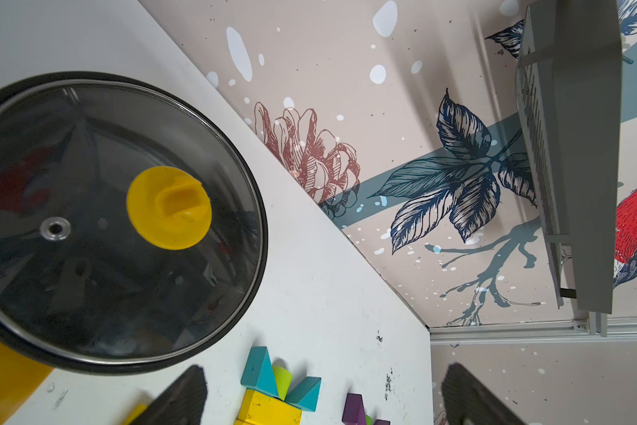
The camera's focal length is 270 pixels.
What's the distance from the claw tips to the dark lid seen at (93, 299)? (Unit: cm) Just the number. Answer: 12
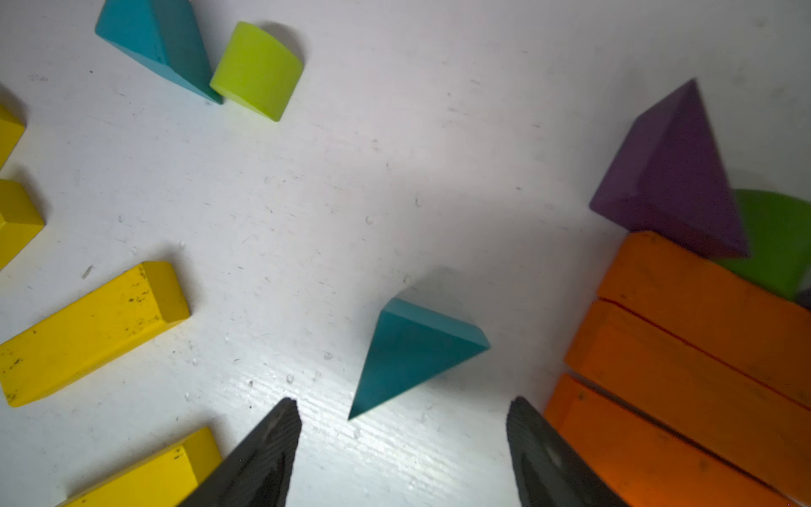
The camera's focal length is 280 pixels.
What's the distance from the claw tips to the lime-green block seen at (257, 74)? (Unit: cm) Just the number. Answer: 14
